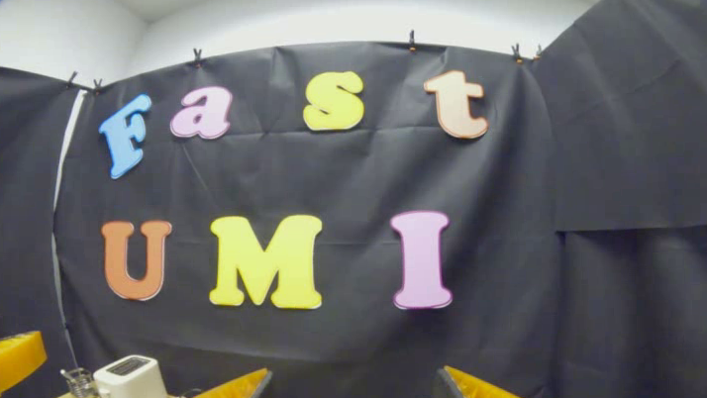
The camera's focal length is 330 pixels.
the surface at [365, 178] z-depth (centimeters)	95.2
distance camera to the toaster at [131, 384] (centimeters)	55.5
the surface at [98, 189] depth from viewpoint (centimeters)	93.8
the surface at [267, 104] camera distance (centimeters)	101.9
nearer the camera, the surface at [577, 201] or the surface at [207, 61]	surface at [577, 201]
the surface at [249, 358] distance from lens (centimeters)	81.7
